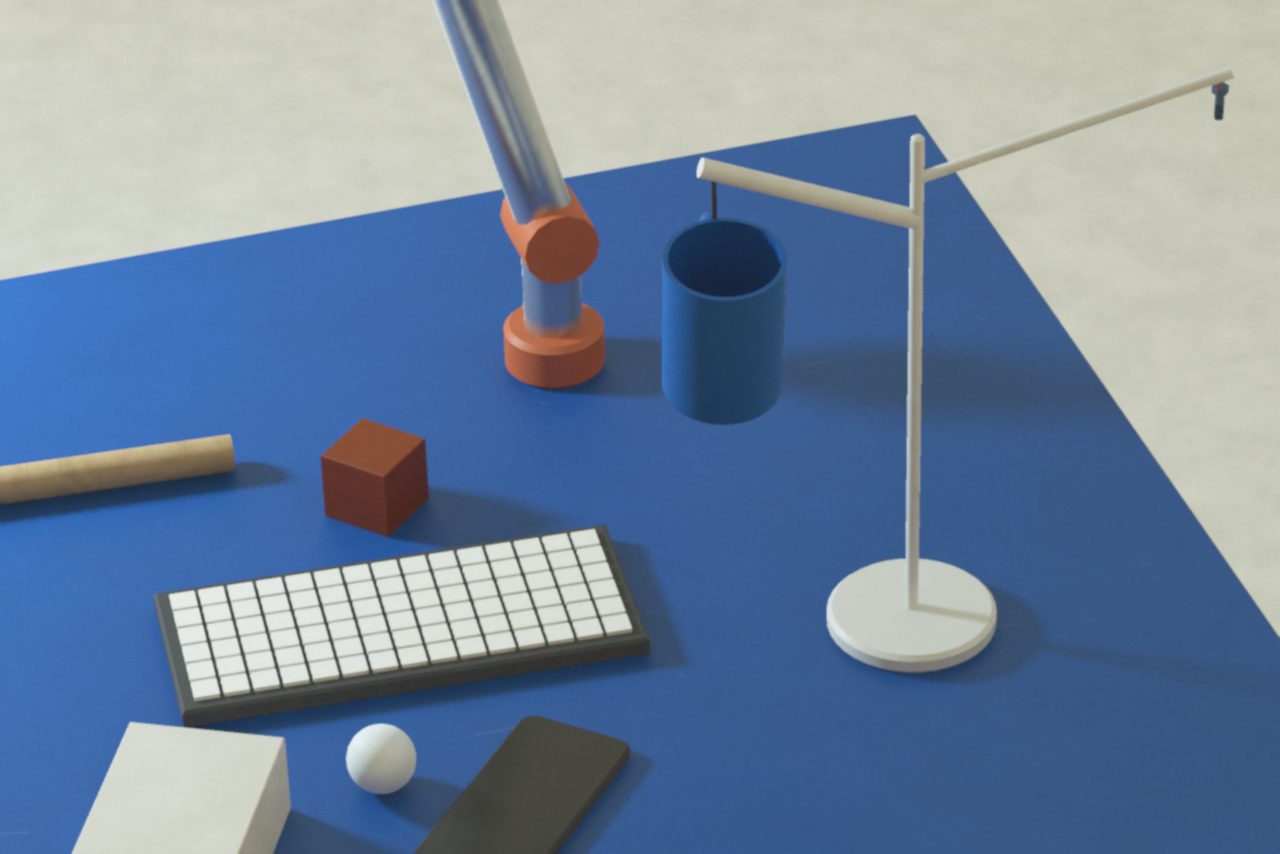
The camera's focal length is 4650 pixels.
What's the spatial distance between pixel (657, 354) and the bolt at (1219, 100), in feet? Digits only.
1.9
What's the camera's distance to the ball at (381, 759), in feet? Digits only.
9.3
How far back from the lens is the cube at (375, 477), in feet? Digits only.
10.0
